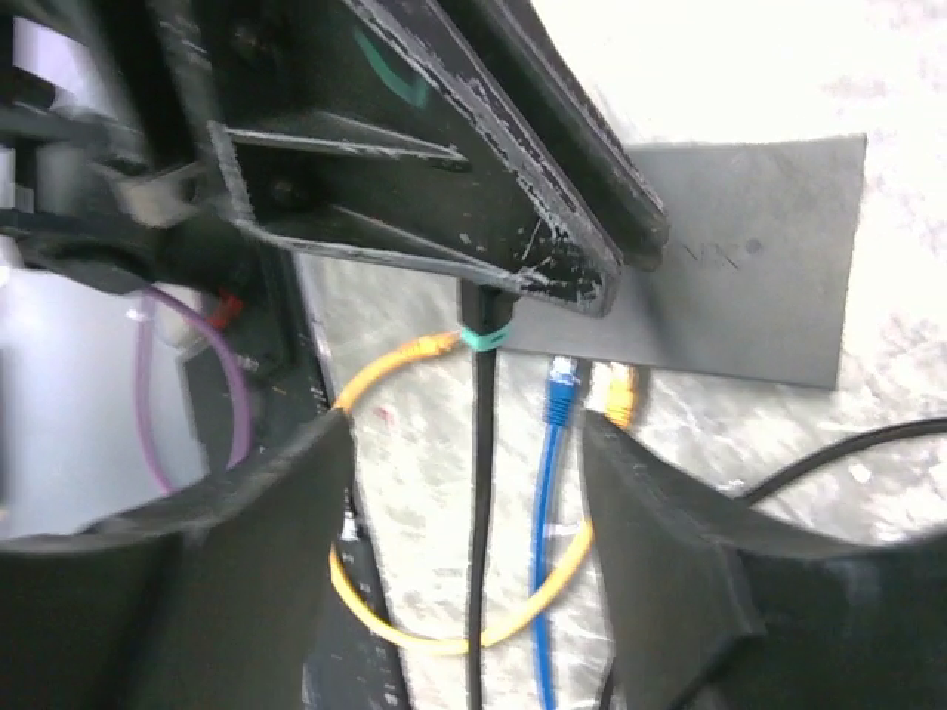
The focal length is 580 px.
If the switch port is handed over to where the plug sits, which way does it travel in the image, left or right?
Left
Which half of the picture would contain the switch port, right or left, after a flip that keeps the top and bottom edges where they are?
Left
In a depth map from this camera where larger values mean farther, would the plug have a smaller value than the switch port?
Yes
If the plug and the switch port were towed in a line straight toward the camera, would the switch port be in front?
No
